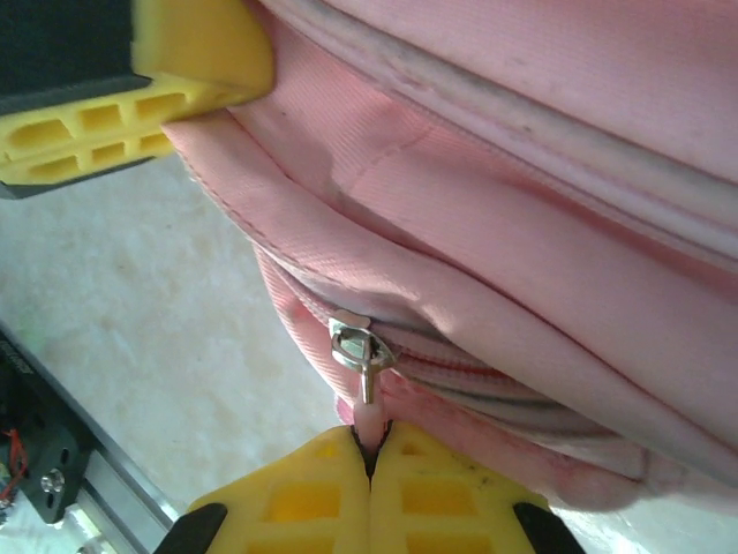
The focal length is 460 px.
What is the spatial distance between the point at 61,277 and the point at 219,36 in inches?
10.75

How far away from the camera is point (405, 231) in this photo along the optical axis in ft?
0.274

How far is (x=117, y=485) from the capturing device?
0.893 feet

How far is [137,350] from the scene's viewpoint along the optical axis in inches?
10.30

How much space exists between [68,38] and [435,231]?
2.73 inches

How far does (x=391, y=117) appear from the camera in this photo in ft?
0.301

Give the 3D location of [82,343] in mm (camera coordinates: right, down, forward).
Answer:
(-183, 39, 287)

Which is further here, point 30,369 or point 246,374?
point 30,369

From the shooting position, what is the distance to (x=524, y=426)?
0.085 m

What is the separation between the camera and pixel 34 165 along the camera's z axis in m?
0.092

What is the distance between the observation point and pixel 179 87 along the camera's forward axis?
88 mm

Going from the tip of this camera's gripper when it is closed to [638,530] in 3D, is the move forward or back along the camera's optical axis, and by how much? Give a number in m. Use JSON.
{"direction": "forward", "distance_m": 0.053}

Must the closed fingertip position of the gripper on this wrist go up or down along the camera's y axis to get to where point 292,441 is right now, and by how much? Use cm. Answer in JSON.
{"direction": "down", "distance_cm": 3.9}

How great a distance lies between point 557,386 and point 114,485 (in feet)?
0.960

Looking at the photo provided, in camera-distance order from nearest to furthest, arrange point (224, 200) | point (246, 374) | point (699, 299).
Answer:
point (699, 299) < point (224, 200) < point (246, 374)

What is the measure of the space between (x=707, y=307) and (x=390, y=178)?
57 millimetres

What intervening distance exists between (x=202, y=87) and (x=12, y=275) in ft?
1.082

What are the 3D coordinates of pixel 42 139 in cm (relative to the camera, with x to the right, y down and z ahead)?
(-6.1, -2.6, 8.3)

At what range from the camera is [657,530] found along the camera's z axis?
14.4cm

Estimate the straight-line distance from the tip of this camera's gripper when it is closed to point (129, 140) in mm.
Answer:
86

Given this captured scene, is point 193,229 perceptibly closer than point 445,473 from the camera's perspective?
No

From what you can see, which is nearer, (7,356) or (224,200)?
(224,200)

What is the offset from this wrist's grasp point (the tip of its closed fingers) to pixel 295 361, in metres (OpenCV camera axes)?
(-0.035, 0.002, 0.116)

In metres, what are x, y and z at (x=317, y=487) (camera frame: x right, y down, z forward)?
(-0.008, 0.032, 0.071)

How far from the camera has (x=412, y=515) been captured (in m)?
0.060

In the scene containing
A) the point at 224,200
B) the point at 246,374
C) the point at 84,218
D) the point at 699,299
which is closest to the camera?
the point at 699,299

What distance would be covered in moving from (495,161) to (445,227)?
0.017 m
